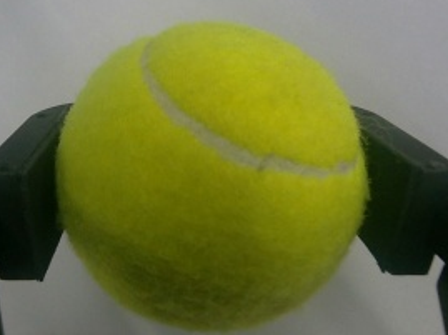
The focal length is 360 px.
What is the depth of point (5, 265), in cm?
7.6
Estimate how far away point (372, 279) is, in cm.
13.1
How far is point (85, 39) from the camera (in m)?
0.156
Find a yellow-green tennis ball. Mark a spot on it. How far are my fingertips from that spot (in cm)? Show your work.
Where the fingertips would meet: pixel (202, 155), depth ≈ 11.2 cm
Yellow-green tennis ball: pixel (212, 170), depth ≈ 6.3 cm
Forward = object depth - fingertip depth = 6.3 - 11.2 = -4.9 cm
Right of the fingertips ≈ -0.2 cm
Down from the fingertips ≈ 0.0 cm
Distance = sqrt(forward^2 + right^2 + down^2) = sqrt((-4.9)^2 + (-0.2)^2 + 0.0^2) = 4.9 cm
